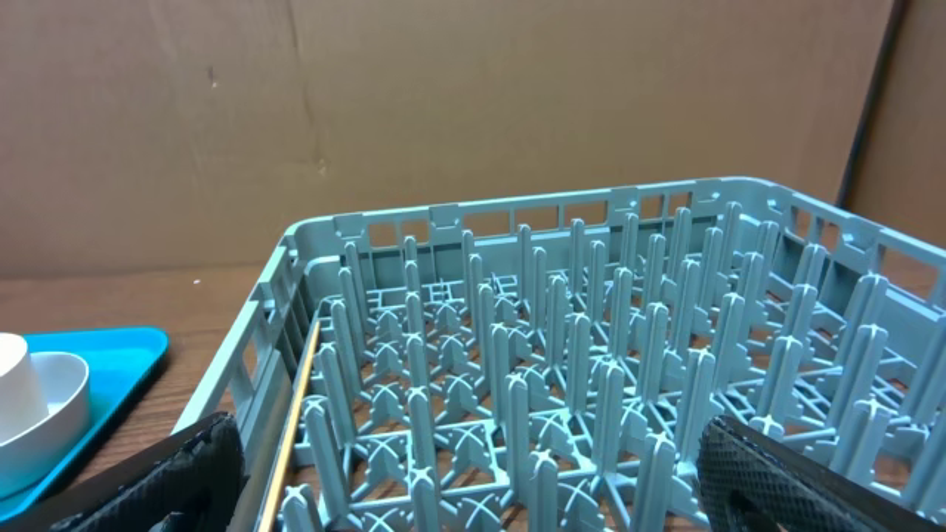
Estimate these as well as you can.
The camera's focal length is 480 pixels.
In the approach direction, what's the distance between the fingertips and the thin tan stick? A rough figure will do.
120 millimetres
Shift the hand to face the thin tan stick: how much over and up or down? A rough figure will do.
left 111 millimetres, down 157 millimetres
